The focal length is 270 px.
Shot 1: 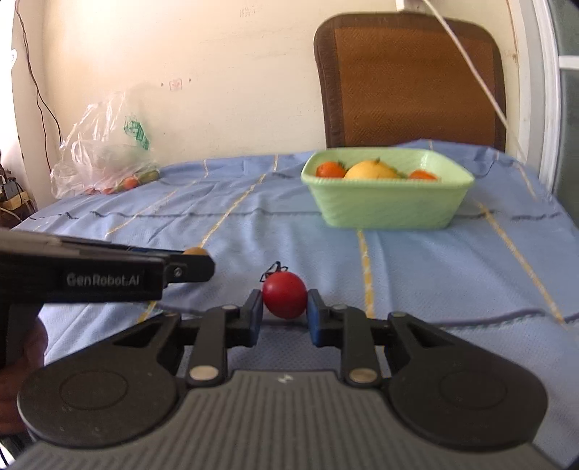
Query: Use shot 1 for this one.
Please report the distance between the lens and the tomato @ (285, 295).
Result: 13.4 cm
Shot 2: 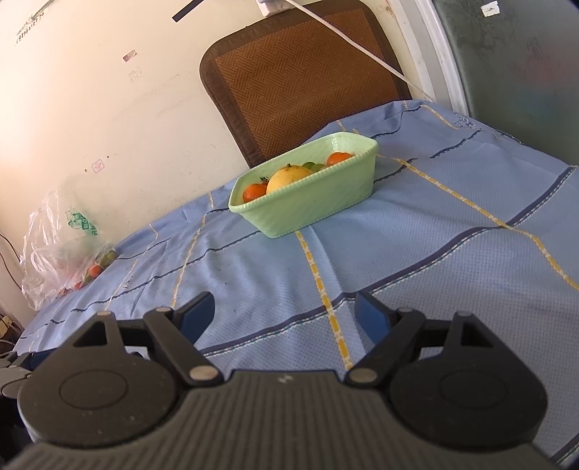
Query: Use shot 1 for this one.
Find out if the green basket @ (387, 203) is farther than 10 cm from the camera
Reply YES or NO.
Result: YES
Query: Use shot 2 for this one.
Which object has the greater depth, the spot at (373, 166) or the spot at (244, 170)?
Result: the spot at (244, 170)
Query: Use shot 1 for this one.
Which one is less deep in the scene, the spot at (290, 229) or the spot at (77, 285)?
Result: the spot at (77, 285)
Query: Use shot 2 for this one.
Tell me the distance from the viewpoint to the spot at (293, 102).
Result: 48.3 cm
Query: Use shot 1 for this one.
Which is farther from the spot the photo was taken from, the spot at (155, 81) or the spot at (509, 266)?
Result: the spot at (155, 81)
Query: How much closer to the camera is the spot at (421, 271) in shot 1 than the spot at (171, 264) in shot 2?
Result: 18.0 cm
